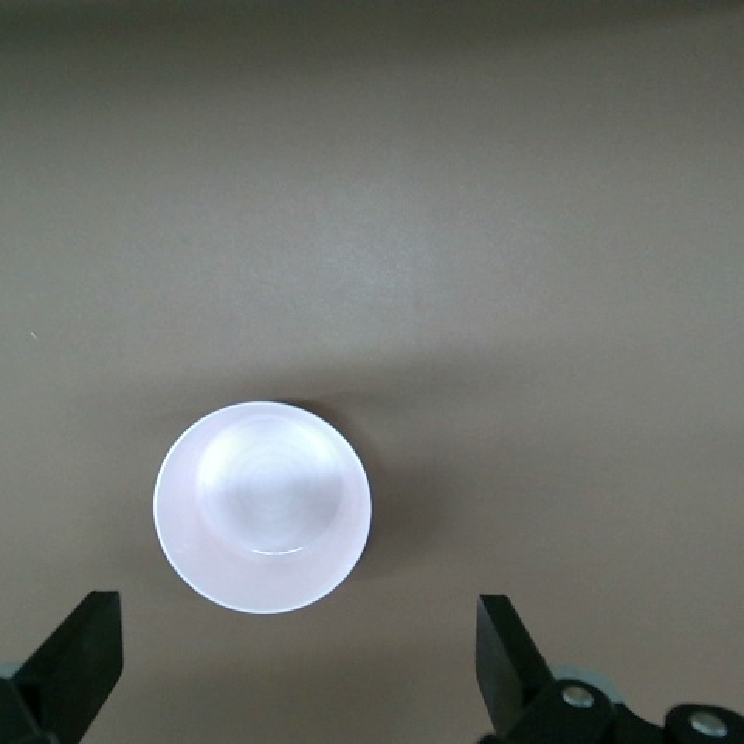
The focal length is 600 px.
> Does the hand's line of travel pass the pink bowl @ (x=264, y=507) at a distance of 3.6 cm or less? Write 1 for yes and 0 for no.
0
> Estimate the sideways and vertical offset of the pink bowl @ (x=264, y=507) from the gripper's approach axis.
3.7 cm to the left, 3.6 cm down.
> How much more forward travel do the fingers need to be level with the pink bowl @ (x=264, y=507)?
Approximately 20.6 cm.
